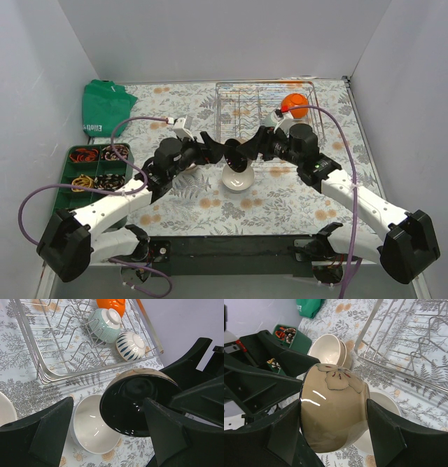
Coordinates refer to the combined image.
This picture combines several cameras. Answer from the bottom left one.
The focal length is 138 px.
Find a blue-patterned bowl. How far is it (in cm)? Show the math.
Pixel: (131, 346)
Endpoints: (124, 332), (137, 359)
Size in pixels = sqrt((137 - 124)**2 + (359 - 332)**2) = 30 px
Real size ~ 9.6 cm
Depth = focal length * real size / size in pixels = 138 * 9.6 / 30 = 44.2 cm
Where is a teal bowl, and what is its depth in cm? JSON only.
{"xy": [105, 319], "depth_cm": 38.3}
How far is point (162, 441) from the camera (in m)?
0.10
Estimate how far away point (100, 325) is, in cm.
38.5
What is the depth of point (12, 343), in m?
0.28
